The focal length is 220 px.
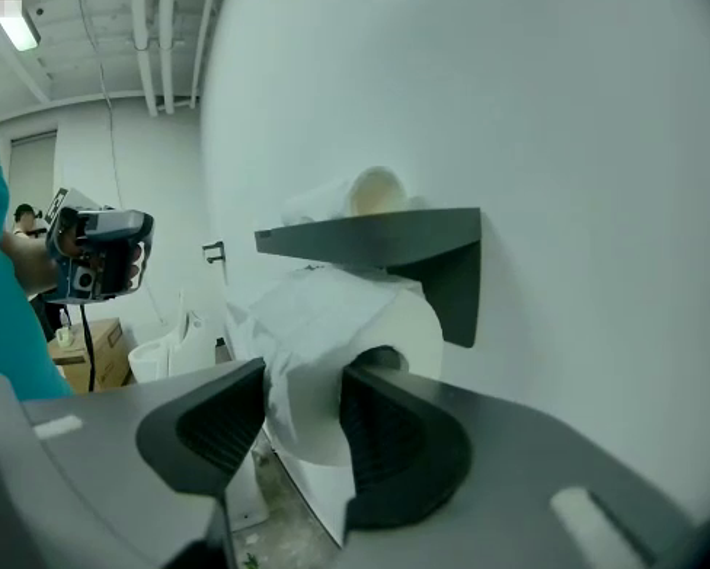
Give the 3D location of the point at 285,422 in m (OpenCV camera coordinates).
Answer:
(-0.033, 0.072, 0.102)

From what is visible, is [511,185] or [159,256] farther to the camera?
[159,256]

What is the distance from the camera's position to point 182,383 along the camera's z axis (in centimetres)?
6.8

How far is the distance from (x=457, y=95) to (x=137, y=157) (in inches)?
96.82

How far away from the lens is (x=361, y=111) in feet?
0.571

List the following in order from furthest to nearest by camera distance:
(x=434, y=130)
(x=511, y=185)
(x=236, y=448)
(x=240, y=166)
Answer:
(x=240, y=166) > (x=434, y=130) > (x=511, y=185) > (x=236, y=448)

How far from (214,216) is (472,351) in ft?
4.588

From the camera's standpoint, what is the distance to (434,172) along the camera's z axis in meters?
0.147

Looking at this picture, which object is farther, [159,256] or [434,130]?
[159,256]

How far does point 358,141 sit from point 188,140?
2312 millimetres

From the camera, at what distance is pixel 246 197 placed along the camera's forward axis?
50.2 cm

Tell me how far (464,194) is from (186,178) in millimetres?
2285

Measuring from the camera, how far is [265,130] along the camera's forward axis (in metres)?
0.339

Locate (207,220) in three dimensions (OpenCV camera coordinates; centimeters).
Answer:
(-130.9, -55.4, 162.4)

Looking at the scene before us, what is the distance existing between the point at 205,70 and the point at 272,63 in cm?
157.1

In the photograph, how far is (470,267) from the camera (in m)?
0.145

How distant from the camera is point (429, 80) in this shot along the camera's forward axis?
0.121 metres

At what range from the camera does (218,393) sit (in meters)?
0.071

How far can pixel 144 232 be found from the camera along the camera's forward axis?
171 millimetres

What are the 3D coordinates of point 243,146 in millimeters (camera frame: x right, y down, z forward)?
(-282, -360, 455)

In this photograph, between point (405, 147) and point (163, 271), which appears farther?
point (163, 271)

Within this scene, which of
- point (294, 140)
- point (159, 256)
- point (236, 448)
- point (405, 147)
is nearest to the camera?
point (236, 448)

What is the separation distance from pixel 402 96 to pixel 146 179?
2.317m
